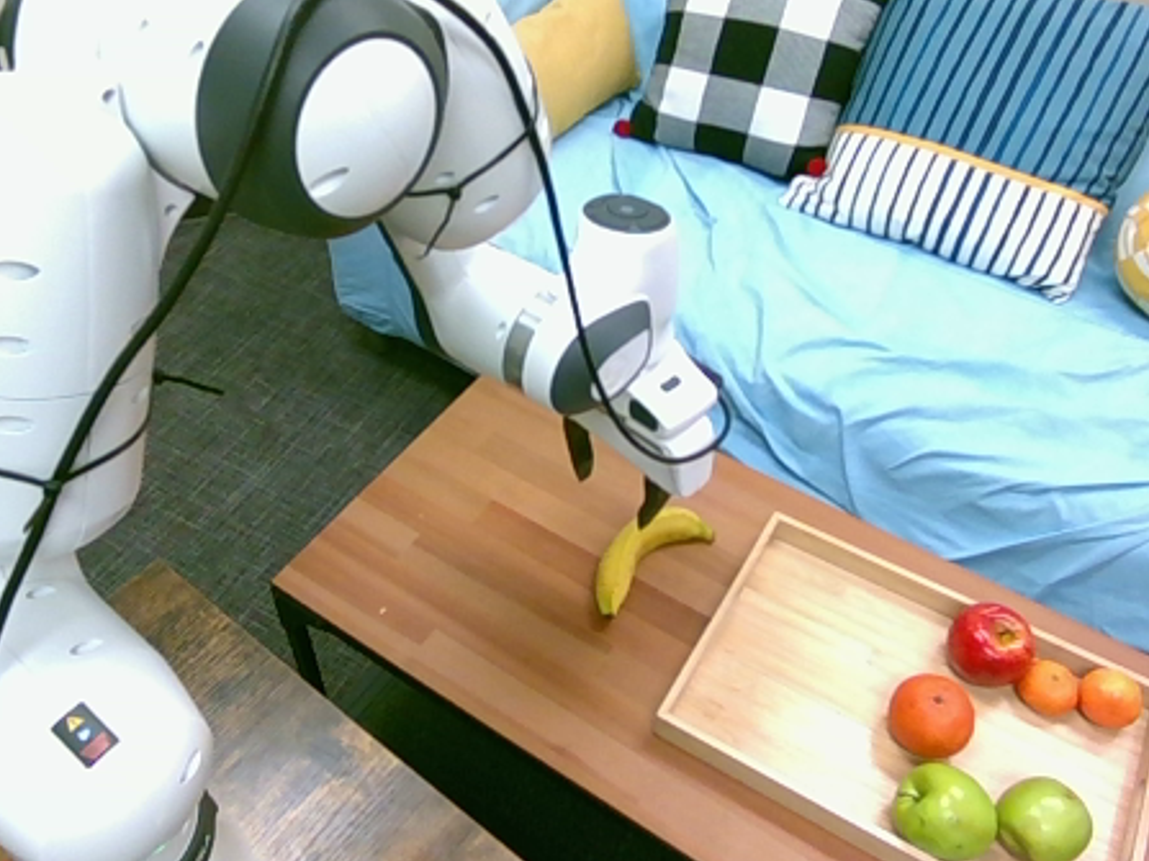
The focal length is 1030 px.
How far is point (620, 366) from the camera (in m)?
0.791
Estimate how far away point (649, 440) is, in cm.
91.7
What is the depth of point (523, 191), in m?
0.589
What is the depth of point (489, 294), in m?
0.798
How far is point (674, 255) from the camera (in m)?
0.811
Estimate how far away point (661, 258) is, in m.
0.797
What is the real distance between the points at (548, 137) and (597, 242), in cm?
19.7
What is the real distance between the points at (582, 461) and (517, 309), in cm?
30.0
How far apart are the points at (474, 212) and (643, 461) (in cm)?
41.4
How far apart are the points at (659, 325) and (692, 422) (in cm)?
9.6
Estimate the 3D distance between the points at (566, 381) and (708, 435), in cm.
18.5
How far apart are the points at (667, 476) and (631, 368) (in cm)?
15.3
